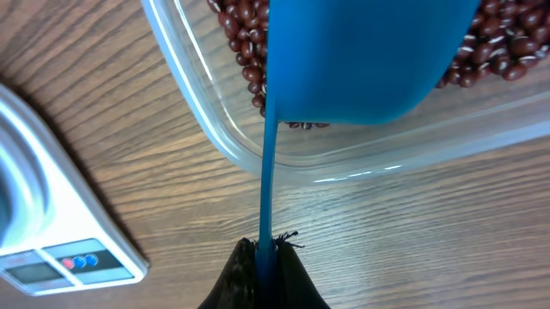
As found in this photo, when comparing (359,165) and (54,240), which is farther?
(54,240)

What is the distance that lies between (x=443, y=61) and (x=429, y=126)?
0.06m

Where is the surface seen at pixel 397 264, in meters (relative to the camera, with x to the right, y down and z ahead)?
(0.094, 0.084, 0.209)

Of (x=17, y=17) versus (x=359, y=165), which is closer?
(x=359, y=165)

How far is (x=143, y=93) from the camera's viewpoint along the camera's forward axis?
18.4cm

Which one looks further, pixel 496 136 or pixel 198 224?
pixel 198 224

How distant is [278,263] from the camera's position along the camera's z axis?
80 millimetres

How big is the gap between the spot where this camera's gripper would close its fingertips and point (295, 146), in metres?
0.10

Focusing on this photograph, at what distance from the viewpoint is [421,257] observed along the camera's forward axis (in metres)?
0.20

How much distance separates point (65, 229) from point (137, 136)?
10.4cm

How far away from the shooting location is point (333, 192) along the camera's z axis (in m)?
0.19

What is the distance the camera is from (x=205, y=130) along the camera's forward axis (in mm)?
105

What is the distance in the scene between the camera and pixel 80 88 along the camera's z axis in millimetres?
190

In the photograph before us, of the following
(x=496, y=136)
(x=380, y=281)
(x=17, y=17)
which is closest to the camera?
(x=496, y=136)

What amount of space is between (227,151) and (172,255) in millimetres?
182

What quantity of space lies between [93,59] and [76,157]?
0.273 feet

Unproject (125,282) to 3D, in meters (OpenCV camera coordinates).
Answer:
(-0.134, 0.119, 0.253)

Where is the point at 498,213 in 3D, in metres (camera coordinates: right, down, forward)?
(0.146, 0.039, 0.178)

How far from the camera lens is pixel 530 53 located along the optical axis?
102 millimetres

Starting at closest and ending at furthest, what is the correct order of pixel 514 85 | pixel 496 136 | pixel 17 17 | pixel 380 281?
pixel 496 136
pixel 514 85
pixel 17 17
pixel 380 281

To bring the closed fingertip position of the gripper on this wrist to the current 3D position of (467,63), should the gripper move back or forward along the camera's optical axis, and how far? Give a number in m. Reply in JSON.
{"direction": "forward", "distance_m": 0.018}

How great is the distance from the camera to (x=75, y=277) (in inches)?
10.23

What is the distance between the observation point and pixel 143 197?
0.22m

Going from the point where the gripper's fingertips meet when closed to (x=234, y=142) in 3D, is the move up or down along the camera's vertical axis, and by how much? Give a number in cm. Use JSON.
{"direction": "up", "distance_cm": 3.9}

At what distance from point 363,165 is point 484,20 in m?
0.07

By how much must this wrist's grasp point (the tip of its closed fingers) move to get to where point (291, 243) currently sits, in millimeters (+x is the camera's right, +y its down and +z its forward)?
(15, 36, 123)

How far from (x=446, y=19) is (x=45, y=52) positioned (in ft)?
0.76
